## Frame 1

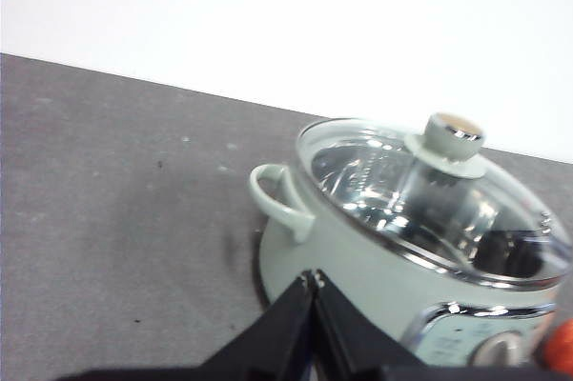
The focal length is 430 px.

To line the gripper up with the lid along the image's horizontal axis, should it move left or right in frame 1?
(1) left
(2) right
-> 2
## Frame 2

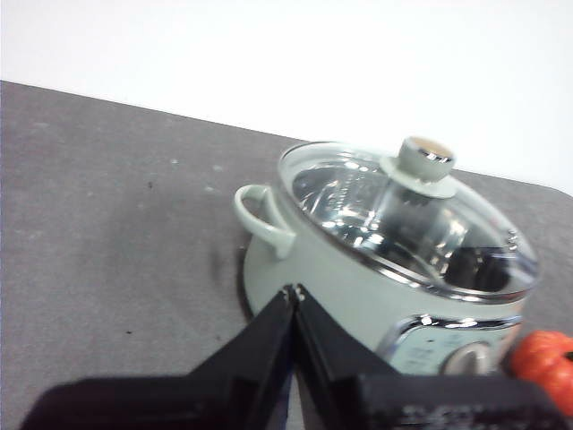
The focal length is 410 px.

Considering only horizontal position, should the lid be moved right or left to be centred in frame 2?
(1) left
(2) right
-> 1
